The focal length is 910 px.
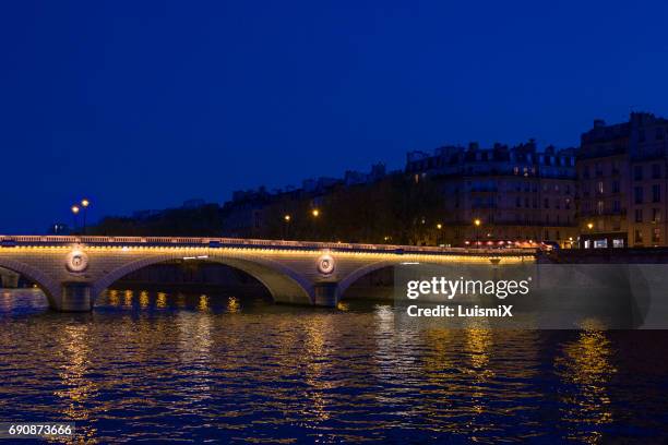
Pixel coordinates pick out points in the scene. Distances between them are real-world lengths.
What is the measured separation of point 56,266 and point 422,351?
105 ft

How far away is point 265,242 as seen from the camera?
7456cm

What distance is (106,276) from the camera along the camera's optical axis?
217 ft

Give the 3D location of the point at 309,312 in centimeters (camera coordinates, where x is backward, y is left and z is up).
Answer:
(-7038, 189, -695)

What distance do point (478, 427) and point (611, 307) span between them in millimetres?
55941

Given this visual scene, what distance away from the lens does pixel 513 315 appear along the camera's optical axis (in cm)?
6838

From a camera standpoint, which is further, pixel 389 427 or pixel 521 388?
pixel 521 388

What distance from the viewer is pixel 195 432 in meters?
25.5

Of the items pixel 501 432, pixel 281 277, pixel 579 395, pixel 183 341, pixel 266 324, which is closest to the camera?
pixel 501 432

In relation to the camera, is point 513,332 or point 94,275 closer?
point 513,332

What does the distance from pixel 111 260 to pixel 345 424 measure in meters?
43.4

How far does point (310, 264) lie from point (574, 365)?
135 feet

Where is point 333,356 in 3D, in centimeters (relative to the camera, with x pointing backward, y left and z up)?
(-4125, 2, -605)

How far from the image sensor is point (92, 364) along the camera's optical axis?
124 ft

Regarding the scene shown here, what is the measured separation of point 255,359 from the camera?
3994 centimetres

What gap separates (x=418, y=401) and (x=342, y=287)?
4886 centimetres

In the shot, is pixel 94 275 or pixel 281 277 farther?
pixel 281 277

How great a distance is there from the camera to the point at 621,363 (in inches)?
1526

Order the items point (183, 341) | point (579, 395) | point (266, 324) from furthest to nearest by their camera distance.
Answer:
point (266, 324) > point (183, 341) > point (579, 395)

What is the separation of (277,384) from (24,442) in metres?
11.0

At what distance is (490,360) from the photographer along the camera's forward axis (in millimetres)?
39812

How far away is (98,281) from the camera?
66062 millimetres

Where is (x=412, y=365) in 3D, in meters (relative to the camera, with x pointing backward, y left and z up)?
(-38.25, -3.27, -6.02)
